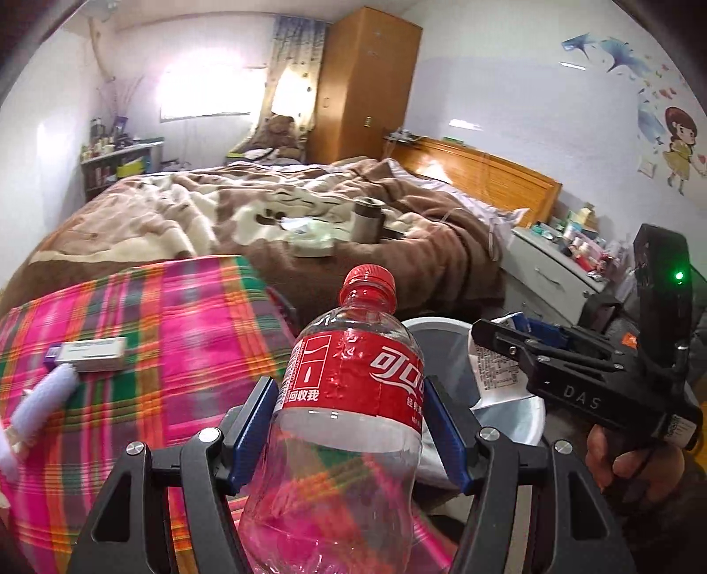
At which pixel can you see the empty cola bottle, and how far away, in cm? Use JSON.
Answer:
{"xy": [349, 398], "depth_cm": 8.9}

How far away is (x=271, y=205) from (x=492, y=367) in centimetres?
78.9

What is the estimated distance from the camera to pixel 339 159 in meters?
1.82

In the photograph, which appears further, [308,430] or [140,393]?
[140,393]

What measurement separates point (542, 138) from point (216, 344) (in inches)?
63.35

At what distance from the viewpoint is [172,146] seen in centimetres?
173.0

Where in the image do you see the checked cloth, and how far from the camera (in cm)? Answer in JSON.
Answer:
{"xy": [133, 318], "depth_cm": 27.9}

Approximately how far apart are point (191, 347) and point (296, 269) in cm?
35.6

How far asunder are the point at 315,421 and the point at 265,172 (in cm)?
157.3

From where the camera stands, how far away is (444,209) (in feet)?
3.10

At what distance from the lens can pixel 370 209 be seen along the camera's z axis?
0.71m

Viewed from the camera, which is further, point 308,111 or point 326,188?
point 308,111

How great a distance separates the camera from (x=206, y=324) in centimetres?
30.2

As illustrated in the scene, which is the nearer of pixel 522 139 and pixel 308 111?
pixel 522 139

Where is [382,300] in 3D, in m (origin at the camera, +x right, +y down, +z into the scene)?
(0.016, -0.005, 0.139)

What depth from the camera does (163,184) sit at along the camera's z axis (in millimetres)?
978

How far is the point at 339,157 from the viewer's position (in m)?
1.82

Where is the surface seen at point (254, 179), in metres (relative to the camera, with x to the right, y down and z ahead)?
(-0.482, -0.656, 1.191)

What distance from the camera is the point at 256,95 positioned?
70.38 inches
